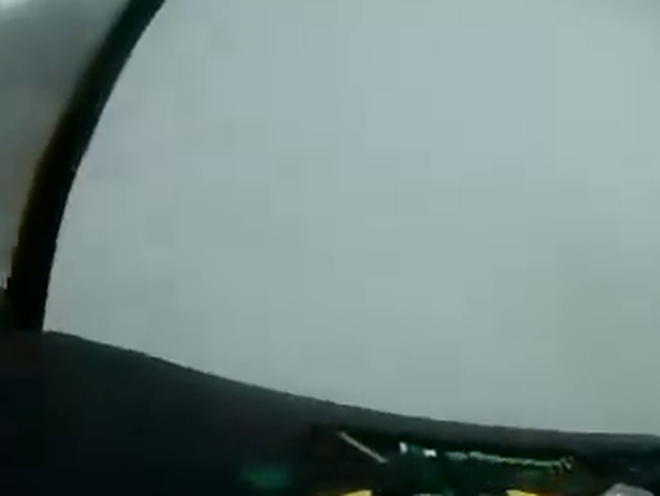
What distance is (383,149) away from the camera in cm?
65.9

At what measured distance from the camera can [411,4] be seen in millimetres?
704

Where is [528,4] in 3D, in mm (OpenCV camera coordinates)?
(378, -544, 723)

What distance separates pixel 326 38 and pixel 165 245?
43.2 centimetres

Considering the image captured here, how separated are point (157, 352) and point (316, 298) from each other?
0.264 meters

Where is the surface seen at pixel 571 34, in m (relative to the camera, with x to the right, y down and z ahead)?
(0.481, -0.491, 0.719)

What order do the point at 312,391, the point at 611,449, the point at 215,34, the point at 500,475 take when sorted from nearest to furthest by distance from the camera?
the point at 500,475 < the point at 611,449 < the point at 312,391 < the point at 215,34

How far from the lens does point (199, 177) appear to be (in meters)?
0.640

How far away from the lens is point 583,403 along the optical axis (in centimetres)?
61.4

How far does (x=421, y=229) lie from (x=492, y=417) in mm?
331

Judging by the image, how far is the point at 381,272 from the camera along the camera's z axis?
24.89 inches

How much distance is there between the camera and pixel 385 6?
27.56 inches

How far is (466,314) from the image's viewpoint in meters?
0.629

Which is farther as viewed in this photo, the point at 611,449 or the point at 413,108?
the point at 413,108

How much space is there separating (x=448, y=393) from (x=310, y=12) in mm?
709

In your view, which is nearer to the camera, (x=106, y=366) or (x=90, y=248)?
(x=106, y=366)

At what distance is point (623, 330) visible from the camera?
636 millimetres

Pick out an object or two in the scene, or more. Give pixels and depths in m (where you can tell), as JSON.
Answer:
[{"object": "black vertical strip", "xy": [94, 92]}, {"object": "white wall", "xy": [450, 171], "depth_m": 0.659}]
